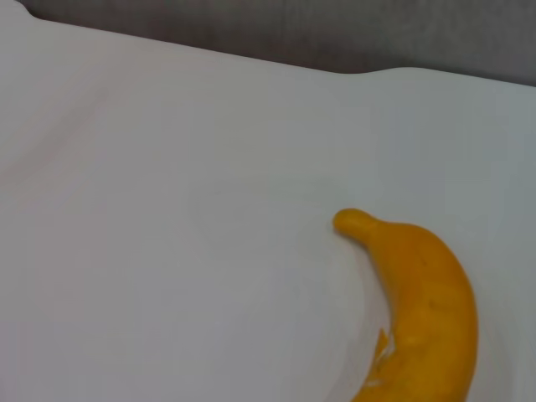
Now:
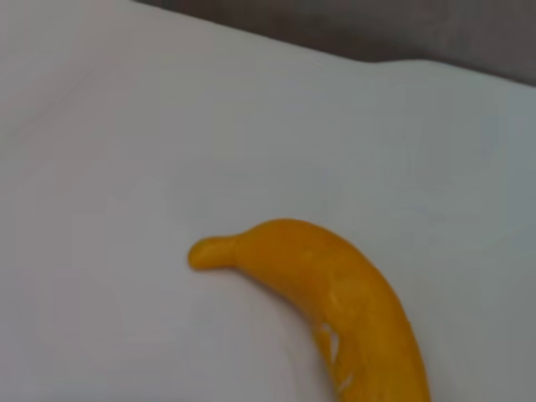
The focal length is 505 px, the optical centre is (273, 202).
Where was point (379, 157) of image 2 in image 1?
[369, 163]
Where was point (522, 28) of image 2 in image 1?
[497, 29]
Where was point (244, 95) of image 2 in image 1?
[237, 115]
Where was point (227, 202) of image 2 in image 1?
[226, 218]
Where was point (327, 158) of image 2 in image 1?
[319, 169]
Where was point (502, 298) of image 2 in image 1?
[494, 289]
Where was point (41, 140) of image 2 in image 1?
[49, 174]
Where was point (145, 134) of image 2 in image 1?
[146, 160]
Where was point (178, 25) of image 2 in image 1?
[172, 55]
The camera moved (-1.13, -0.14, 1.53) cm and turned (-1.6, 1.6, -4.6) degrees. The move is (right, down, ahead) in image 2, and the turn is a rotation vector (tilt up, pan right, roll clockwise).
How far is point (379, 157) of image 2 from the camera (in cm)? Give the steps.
Same point in image 1: (369, 163)
Lens distortion: small
Without the rotation = (369, 163) rotated by (1.6, -1.6, 4.6) degrees = (358, 156)
Parallax in x = 358 - 379 = -21 px
Pixels from centre = 358 - 273 = 85 px
Depth = (focal length * move right - pixels from centre * move ahead) / parallax = (505 * (-1.13) - 85 * 1.53) / (-21) = (-570.65 - 130.05) / (-21) = -700.7 / (-21) = 33.4 cm
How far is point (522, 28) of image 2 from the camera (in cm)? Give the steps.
Same point in image 1: (497, 29)
Lens distortion: small
Without the rotation = (497, 29) rotated by (1.6, -1.6, 4.6) degrees = (496, 33)
Parallax in x = 496 - 522 = -26 px
Pixels from centre = 496 - 273 = 223 px
Depth = (focal length * move right - pixels from centre * move ahead) / parallax = (505 * (-1.13) - 223 * 1.53) / (-26) = (-570.65 - 341.19) / (-26) = -911.84 / (-26) = 35.1 cm
